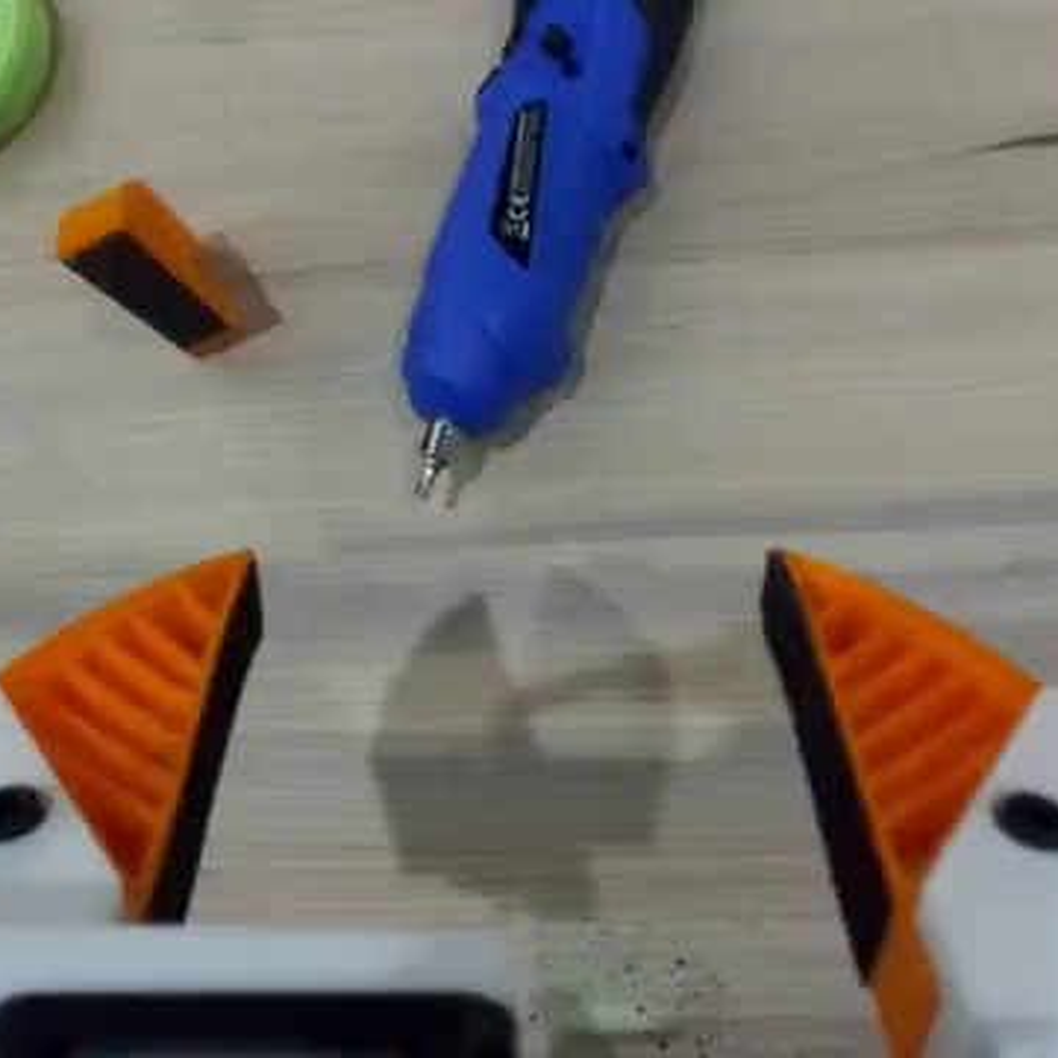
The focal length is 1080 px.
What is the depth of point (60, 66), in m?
0.381
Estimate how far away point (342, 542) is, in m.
0.345
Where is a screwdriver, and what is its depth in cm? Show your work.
Location: (556, 171)
Endpoints: (446, 215), (595, 261)
Apparent size = √((595 − 446)² + (261 − 215)²) = 156 px
Real size ≈ 4.6 cm
Distance from the camera = focal length × real size / apparent size = 1080 × 4.6 / 156 = 31.8 cm
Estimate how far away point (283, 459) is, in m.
0.351
